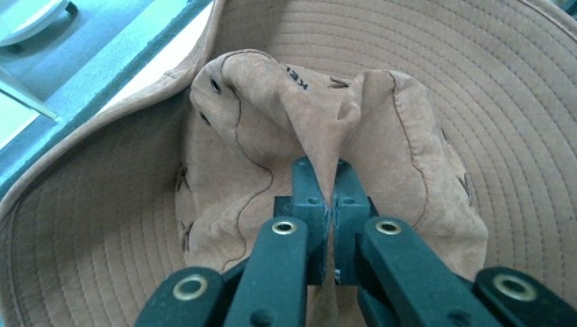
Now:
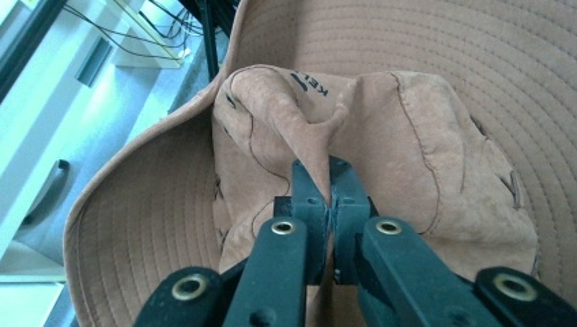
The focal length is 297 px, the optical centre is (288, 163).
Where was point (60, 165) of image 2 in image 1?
[67, 9]
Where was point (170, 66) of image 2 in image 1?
out of view
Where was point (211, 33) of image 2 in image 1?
out of view
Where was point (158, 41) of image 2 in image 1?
out of view
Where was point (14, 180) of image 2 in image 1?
out of view
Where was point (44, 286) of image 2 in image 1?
[19, 105]
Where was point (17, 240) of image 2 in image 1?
out of view
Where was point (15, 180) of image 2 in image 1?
out of view
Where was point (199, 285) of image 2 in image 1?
on the gripper
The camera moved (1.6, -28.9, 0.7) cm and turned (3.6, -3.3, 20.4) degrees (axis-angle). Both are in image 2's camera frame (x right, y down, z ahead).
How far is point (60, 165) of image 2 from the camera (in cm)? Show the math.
Match in image 1: (67, 9)
Lens distortion: small
With the camera's turn undone = (67, 9) rotated by (-3.6, 3.3, -20.4) degrees = (63, 115)
Disparity in y = 115 - 165 = -50 px
Pixels from centre = 115 - 163 = -48 px
Depth = (focal length × move down - pixels from centre × move ahead) / disparity = (297 × (-28.9) - (-48) × 0.7) / (-50) = (-8583.3 - (-33.6)) / (-50) = -8549.7 / (-50) = 171.0 cm
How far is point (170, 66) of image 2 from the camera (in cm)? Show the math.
Match in image 1: out of view, so can't triangulate
Estimated depth ≈ 163.3 cm
